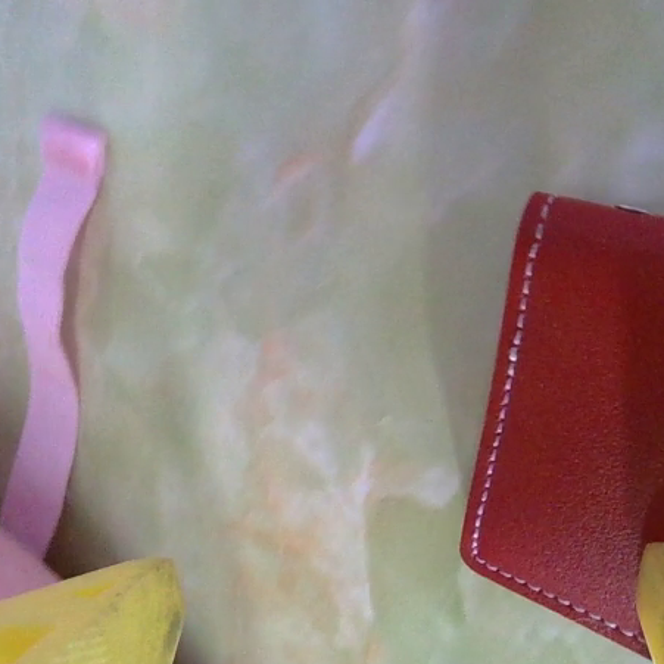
Query: If this image were projected onto a see-through screen, is the loose strap near column 49, row 368 on the right or left for viewers on the projector's side?
Result: left
Query: A puck slides from the loose strap near column 49, row 368 horizontally toward the right border of the image. Will it go over the image's central vertical line?
Result: yes
Query: To make the centring error on the red case near column 658, row 440 worse, should the camera be rotated right or left?
Result: left
